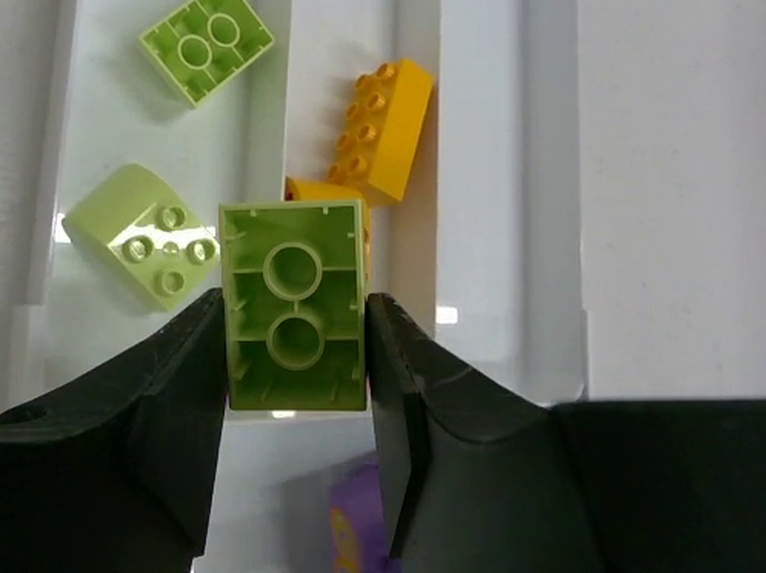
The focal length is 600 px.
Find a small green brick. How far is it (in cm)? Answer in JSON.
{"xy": [293, 254], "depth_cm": 13.7}
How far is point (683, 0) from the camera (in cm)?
49.2
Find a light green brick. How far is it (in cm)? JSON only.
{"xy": [133, 223], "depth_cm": 20.6}
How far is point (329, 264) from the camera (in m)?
0.136
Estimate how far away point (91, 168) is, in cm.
21.7
